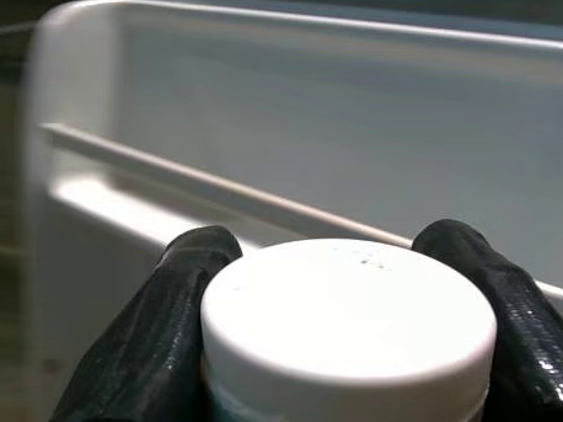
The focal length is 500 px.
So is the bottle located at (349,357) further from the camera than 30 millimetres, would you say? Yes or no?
yes
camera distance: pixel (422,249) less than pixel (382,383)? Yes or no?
no
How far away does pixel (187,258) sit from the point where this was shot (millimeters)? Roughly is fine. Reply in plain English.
Somewhere near 79 millimetres.
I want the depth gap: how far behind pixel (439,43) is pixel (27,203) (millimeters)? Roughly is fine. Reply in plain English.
Depth difference is 110 millimetres.
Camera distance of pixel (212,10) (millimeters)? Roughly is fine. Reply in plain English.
Somewhere near 331 millimetres.
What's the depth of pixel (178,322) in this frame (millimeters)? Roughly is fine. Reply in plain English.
Around 65 millimetres.
